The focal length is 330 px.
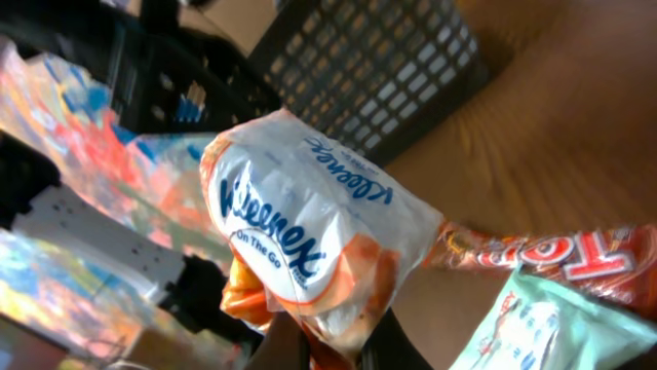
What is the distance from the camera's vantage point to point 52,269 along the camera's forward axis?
139.2 centimetres

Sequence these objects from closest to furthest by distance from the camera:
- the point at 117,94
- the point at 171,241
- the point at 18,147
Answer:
the point at 117,94
the point at 18,147
the point at 171,241

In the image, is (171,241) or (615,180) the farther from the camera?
(171,241)

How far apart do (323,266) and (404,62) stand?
428 millimetres

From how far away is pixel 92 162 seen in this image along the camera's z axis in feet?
3.515

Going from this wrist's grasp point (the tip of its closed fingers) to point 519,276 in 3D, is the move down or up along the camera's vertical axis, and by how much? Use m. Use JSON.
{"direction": "down", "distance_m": 0.026}

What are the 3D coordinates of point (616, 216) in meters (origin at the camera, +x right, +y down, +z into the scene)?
(0.199, 0.022, 0.225)

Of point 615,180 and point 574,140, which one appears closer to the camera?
point 615,180

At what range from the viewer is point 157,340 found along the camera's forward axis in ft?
4.762

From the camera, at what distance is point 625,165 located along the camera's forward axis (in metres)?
0.241

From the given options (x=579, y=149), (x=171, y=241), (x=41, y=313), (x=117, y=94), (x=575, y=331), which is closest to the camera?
(x=575, y=331)

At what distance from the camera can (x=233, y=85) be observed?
0.307m

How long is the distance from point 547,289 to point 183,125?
0.254 metres

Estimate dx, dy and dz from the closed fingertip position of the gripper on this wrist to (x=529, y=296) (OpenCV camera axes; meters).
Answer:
(0.124, 0.034, 0.105)

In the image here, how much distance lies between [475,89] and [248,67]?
0.327 m

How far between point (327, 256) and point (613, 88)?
1.157 feet

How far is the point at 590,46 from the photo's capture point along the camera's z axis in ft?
1.128

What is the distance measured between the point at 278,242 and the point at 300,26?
0.407 metres

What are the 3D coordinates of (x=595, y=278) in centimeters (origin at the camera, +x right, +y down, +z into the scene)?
(16.0, 5.6, 19.5)

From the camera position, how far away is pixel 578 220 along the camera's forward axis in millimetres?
244

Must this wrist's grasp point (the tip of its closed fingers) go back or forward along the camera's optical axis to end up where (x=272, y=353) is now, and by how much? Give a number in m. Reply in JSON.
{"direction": "back", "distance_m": 0.037}

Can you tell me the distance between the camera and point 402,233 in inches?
2.64

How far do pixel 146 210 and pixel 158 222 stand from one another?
6.1 centimetres

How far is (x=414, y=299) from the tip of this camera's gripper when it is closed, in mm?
259

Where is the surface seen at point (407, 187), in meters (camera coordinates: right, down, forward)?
(0.113, 0.005, 0.462)

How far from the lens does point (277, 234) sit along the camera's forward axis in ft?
0.219

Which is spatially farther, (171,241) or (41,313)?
(41,313)
